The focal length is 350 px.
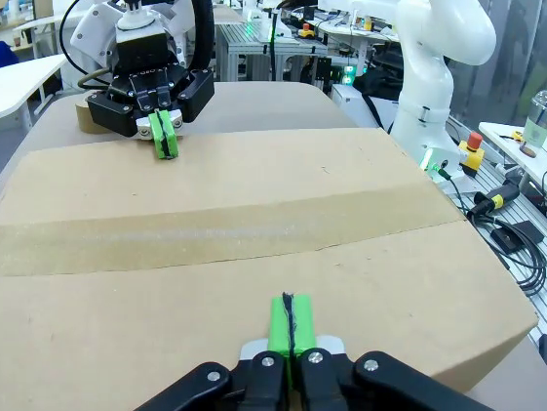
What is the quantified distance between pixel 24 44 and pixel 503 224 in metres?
4.030

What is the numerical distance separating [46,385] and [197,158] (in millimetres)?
201

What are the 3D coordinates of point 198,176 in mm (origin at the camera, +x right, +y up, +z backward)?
(-55, 22, -254)

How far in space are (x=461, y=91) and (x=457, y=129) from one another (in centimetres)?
42.4

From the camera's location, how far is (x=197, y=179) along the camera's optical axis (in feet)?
0.823

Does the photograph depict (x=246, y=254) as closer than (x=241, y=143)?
Yes

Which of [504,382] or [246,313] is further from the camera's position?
[504,382]

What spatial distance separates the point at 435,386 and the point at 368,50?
2466 millimetres

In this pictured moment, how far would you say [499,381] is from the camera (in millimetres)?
234

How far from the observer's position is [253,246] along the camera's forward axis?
190 millimetres

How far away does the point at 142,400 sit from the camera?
0.380 ft

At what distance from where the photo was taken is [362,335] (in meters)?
0.150

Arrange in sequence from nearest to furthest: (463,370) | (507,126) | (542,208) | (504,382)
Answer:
(463,370) < (504,382) < (542,208) < (507,126)

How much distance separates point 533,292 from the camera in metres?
0.474

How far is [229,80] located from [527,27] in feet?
8.259

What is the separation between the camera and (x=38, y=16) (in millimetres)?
2650

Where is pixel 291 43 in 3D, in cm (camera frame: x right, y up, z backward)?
(10.8, 96.5, -195.7)

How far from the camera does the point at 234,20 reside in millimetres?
2206

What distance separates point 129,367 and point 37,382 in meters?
0.043

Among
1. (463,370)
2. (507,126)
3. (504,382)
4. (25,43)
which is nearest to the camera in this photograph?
(463,370)

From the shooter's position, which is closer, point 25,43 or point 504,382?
point 504,382

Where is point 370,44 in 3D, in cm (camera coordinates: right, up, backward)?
(64.9, 108.1, -214.8)

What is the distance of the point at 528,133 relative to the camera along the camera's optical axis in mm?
791
